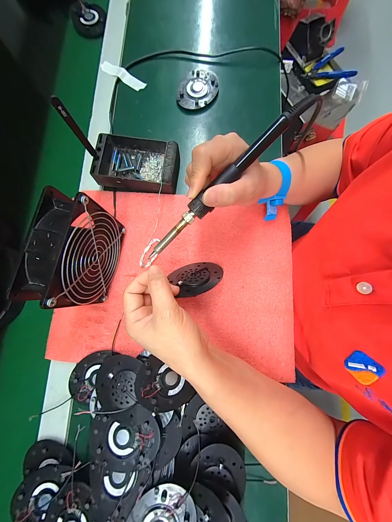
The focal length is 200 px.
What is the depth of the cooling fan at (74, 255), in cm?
24.8
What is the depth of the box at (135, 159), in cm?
31.7
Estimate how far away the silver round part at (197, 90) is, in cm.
35.5
